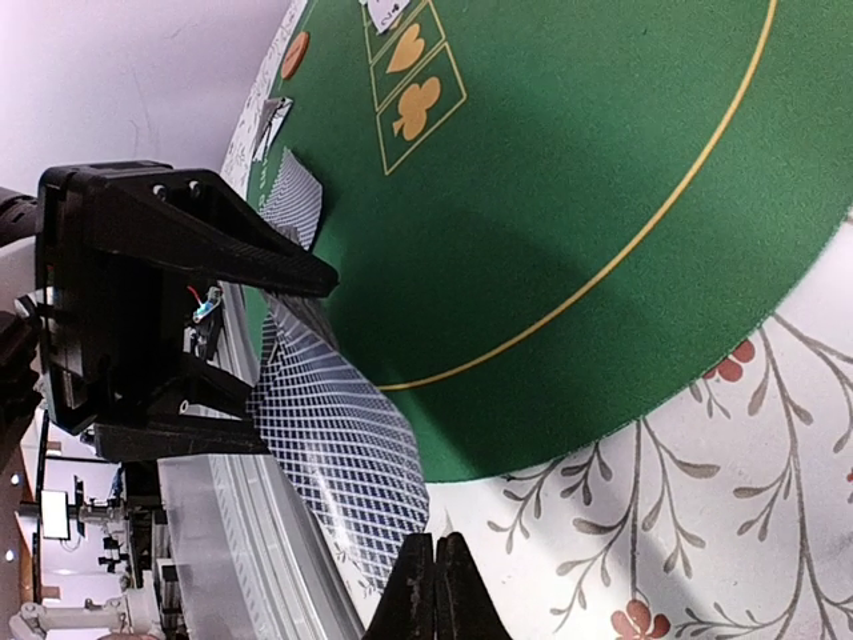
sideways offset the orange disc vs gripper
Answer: 4.7 inches to the left.
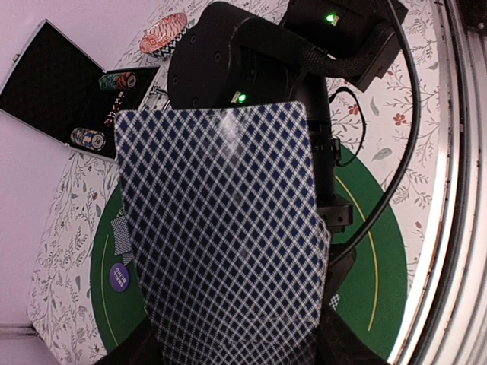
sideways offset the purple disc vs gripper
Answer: 7.8 inches to the left.
